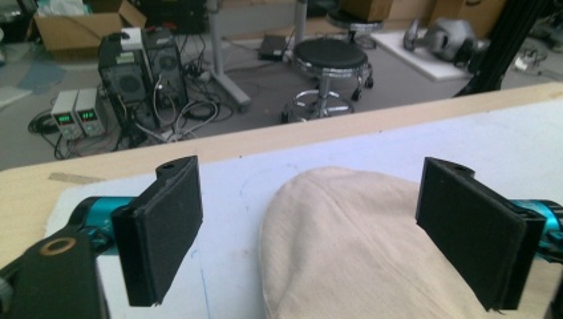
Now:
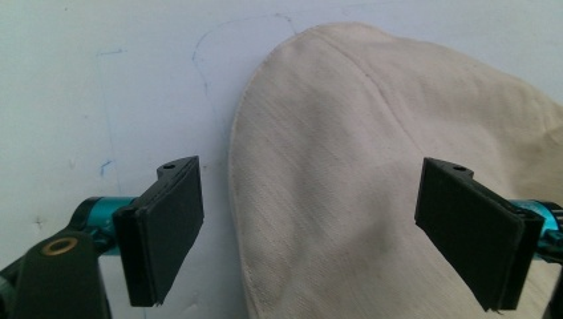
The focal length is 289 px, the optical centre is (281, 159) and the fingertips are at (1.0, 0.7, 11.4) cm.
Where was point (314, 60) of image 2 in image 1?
[300, 189]
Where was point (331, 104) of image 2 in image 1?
[307, 210]
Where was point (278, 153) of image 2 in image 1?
[282, 236]
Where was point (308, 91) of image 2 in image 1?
[297, 204]
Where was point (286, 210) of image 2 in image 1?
[285, 264]
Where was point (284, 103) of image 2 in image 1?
[285, 211]
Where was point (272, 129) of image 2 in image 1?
[279, 225]
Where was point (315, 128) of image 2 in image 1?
[299, 222]
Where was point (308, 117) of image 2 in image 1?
[296, 217]
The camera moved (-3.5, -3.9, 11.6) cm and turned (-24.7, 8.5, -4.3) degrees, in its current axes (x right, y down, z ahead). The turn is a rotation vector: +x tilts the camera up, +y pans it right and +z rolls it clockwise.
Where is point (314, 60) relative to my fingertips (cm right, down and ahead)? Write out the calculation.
Same point in image 1: (300, 189)
Lens distortion: small
Corrected for the turn = (300, 189) rotated by (24.7, -8.5, 4.3) degrees = (259, 60)
Disparity in x = 259 - 314 = -55 px
Pixels from centre = 259 - 281 = -22 px
Depth = (focal length * move right - pixels from centre * move ahead) / disparity = (289 * (-3.5) - (-22) * 11.6) / (-55) = (-1011.5 - (-255.2)) / (-55) = -756.3 / (-55) = 13.8 cm
Right of the camera = (x - centre x) * depth / focal length = (314 - 281) * 13.8 / 289 = 1.6 cm
Down from the camera = (y - centre y) * depth / focal length = (60 - 159) * 13.8 / 289 = -4.7 cm
From the fingertips = (right, down, depth) - fingertips = (1.6, -4.7, 13.8) - (1.0, 0.7, 11.4) = (0.6, -5.4, 2.4) cm
Would the fingertips close on that exact spot? no
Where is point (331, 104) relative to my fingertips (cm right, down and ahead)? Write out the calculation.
Same point in image 1: (307, 210)
Lens distortion: small
Corrected for the turn = (307, 210) rotated by (24.7, -8.5, 4.3) degrees = (264, 83)
Disparity in x = 264 - 331 = -67 px
Pixels from centre = 264 - 281 = -17 px
Depth = (focal length * move right - pixels from centre * move ahead) / disparity = (289 * (-3.5) - (-17) * 11.6) / (-67) = (-1011.5 - (-197.2)) / (-67) = -814.3 / (-67) = 12.2 cm
Right of the camera = (x - centre x) * depth / focal length = (331 - 281) * 12.2 / 289 = 2.1 cm
Down from the camera = (y - centre y) * depth / focal length = (104 - 159) * 12.2 / 289 = -2.3 cm
From the fingertips = (right, down, depth) - fingertips = (2.1, -2.3, 12.2) - (1.0, 0.7, 11.4) = (1.1, -3.0, 0.8) cm
Would the fingertips close on that exact spot? no
